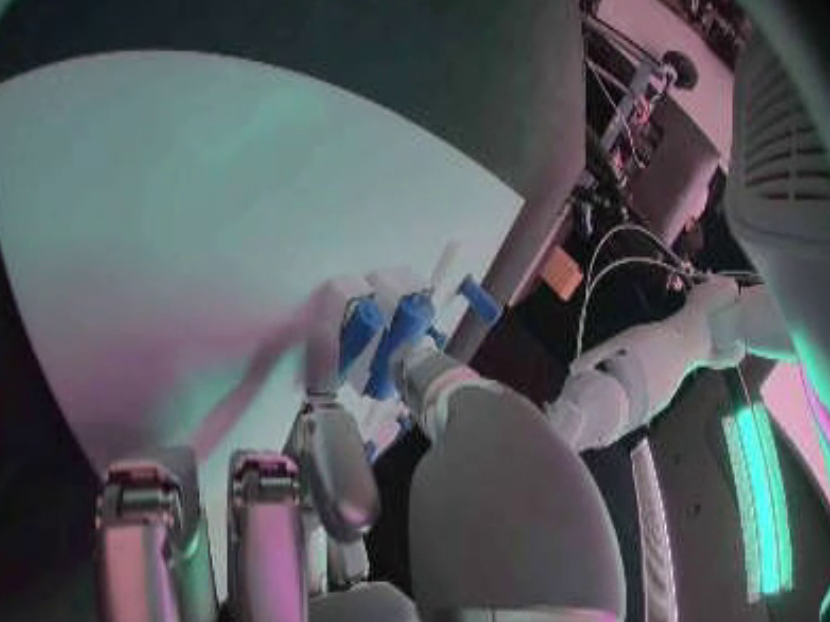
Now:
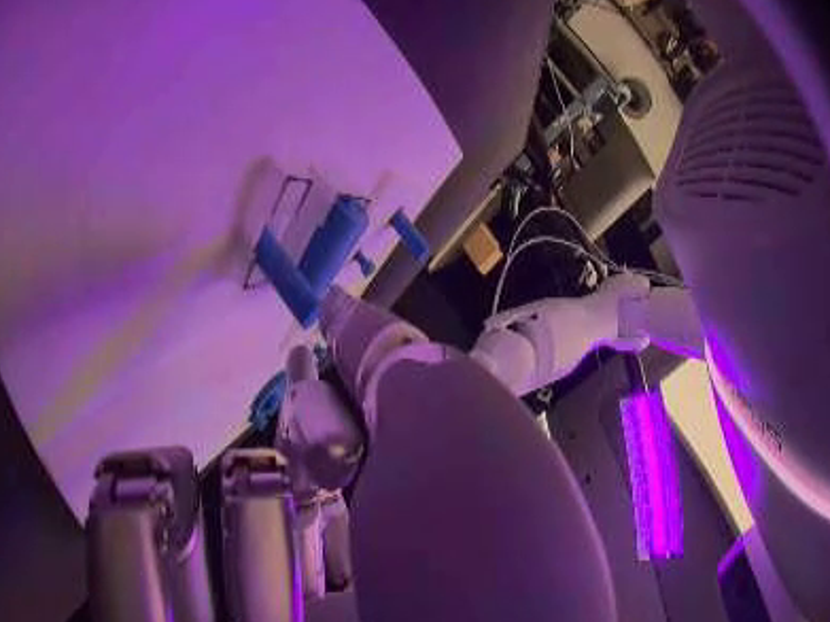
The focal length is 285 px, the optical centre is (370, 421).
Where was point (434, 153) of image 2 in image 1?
[494, 210]
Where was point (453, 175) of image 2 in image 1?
[517, 222]
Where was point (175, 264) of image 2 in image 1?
[254, 389]
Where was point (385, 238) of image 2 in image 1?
[454, 307]
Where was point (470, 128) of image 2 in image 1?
[526, 172]
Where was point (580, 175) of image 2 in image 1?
[646, 172]
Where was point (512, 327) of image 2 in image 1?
[600, 367]
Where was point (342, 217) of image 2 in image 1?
[406, 317]
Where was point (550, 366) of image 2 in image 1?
[645, 402]
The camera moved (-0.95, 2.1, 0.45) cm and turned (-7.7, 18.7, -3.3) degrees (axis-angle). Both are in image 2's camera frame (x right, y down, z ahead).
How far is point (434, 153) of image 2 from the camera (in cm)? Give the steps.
Same point in image 1: (494, 210)
Lens distortion: too large to triangulate
Depth by eye ≈ 21.0 cm
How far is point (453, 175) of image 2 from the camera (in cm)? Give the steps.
Same point in image 1: (517, 222)
Lens distortion: too large to triangulate
Depth by eye ≈ 29.9 cm
